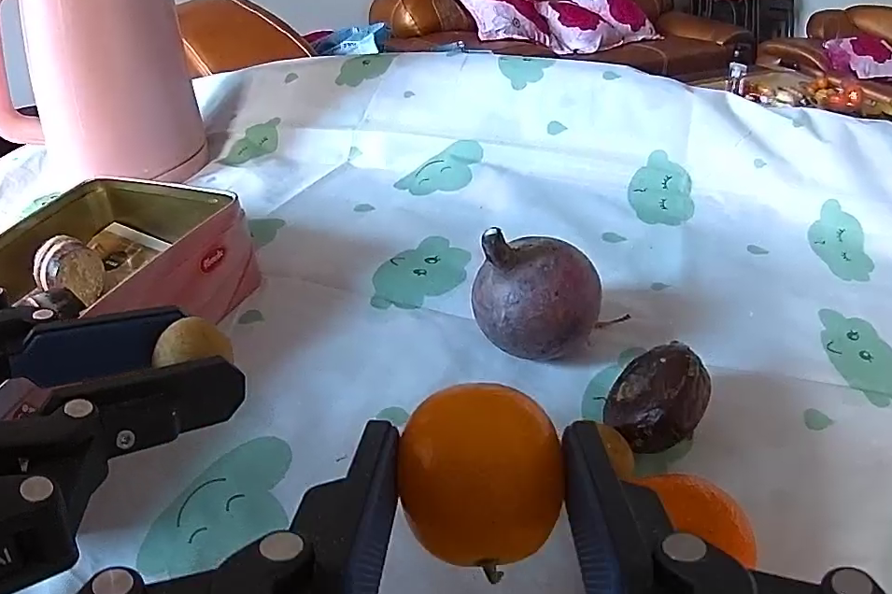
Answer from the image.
Prompt: If the dark purple wrinkled fruit @ (x=534, y=297) and the orange @ (x=477, y=453) swapped places, would the dark purple wrinkled fruit @ (x=534, y=297) end up closer to the camera than it is now?
Response: Yes.

Prompt: Would the orange @ (x=477, y=453) take up more of the picture if it were relocated to the dark purple wrinkled fruit @ (x=534, y=297)'s position?
Response: No.

